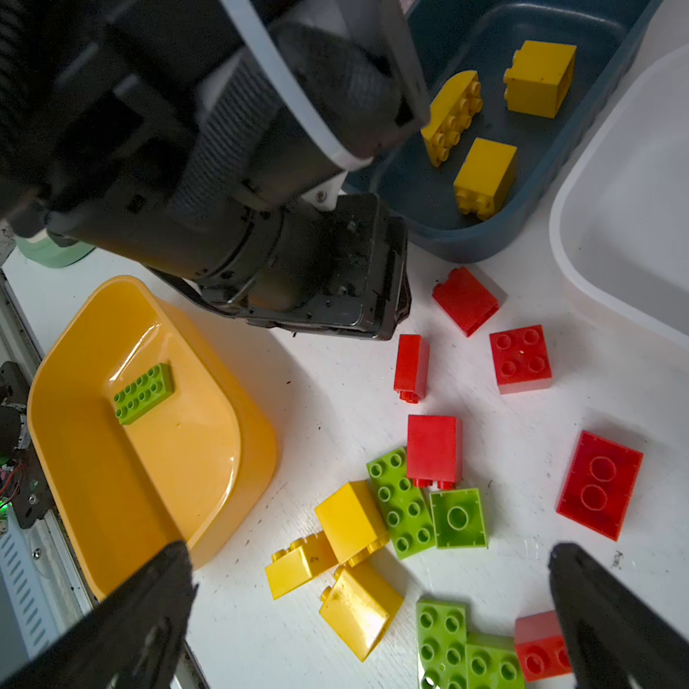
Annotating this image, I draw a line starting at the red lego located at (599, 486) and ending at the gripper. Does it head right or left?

left

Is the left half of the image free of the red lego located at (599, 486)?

yes

